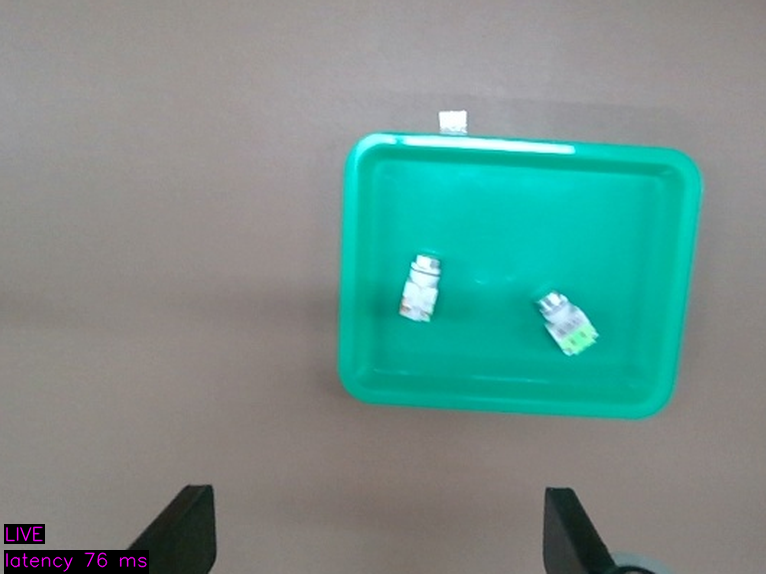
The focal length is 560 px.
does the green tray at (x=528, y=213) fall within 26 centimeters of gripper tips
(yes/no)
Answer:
no
